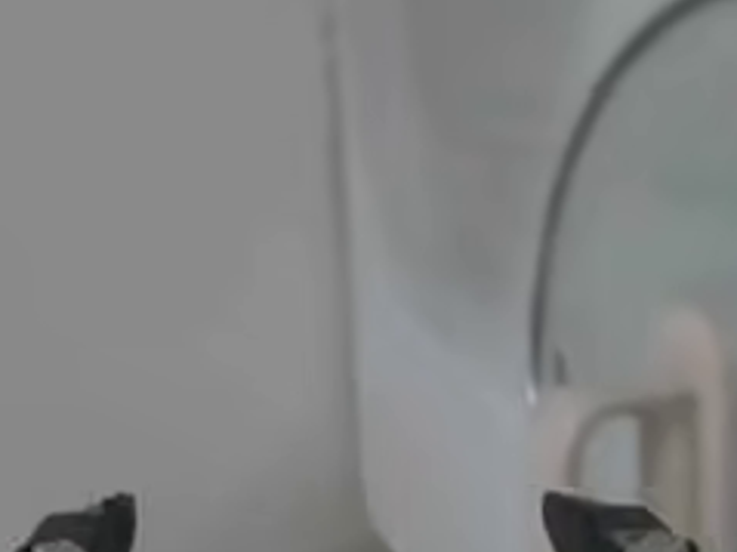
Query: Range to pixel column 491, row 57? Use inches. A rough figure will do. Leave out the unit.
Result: 17
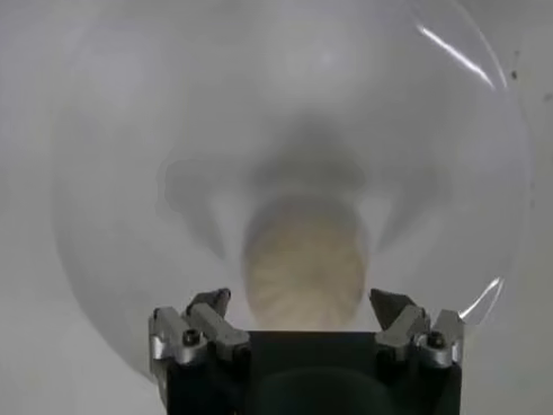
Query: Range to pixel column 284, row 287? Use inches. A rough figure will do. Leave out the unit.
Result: 10
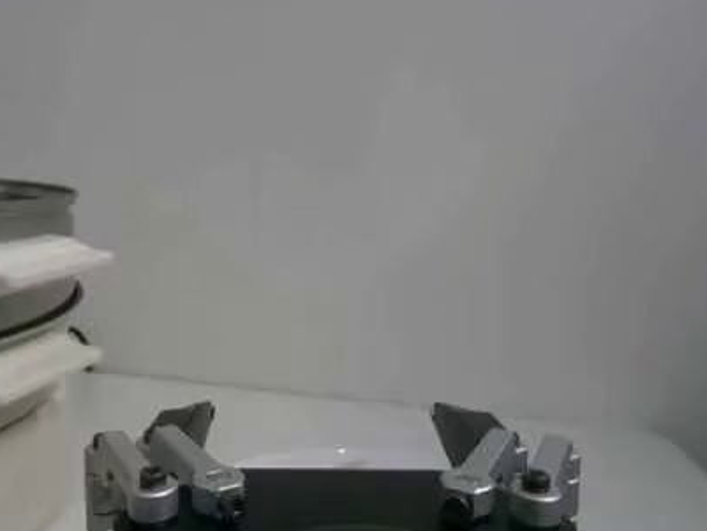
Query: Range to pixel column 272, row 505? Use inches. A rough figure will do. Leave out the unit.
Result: 6
